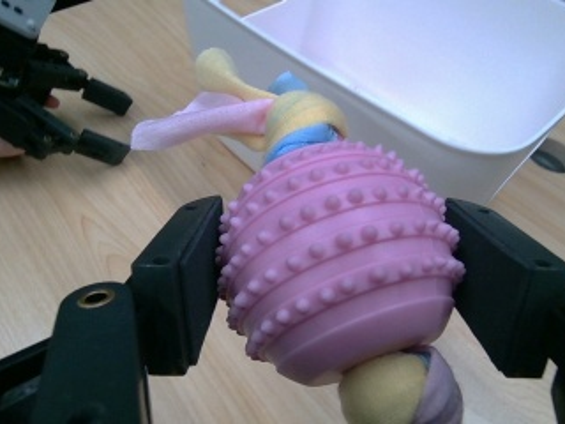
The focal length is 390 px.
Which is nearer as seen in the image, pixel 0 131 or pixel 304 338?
pixel 304 338

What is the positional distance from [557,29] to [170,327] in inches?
12.30

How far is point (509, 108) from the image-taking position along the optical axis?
0.298 m

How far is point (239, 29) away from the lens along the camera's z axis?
0.221 meters

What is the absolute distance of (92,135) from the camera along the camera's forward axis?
1.030 ft

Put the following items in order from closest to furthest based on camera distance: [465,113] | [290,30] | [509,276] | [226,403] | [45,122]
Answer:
[509,276], [226,403], [45,122], [465,113], [290,30]

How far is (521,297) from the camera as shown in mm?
69

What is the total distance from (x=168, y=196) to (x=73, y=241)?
0.079m

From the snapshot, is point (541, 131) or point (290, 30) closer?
point (541, 131)

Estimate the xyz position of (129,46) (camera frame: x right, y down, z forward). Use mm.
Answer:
(-177, -193, 454)

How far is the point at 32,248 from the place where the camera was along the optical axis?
0.985 ft

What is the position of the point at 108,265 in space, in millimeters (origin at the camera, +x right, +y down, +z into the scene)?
(-129, 40, 292)

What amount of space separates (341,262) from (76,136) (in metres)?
0.296

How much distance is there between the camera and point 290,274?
7.4 cm

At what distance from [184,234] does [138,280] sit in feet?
0.048

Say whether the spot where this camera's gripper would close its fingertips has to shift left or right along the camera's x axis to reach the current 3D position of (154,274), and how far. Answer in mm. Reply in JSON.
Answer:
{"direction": "left", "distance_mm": 38}

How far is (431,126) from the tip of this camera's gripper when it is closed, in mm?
299

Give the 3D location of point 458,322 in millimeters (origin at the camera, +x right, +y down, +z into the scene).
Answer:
(126, 79, 268)

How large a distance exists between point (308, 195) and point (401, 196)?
1.9 centimetres

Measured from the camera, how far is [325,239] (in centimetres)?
7.3

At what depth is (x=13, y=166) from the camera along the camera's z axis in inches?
13.64

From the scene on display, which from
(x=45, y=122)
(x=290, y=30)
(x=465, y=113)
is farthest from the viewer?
(x=290, y=30)

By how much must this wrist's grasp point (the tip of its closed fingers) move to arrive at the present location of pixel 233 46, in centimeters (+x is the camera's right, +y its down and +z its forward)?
(-4.4, -10.9, 12.7)

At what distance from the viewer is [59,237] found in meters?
0.306

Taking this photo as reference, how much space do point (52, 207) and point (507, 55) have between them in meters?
0.381

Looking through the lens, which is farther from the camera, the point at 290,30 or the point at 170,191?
the point at 290,30

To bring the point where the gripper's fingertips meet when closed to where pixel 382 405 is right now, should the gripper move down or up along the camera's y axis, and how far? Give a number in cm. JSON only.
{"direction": "down", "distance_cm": 2.9}
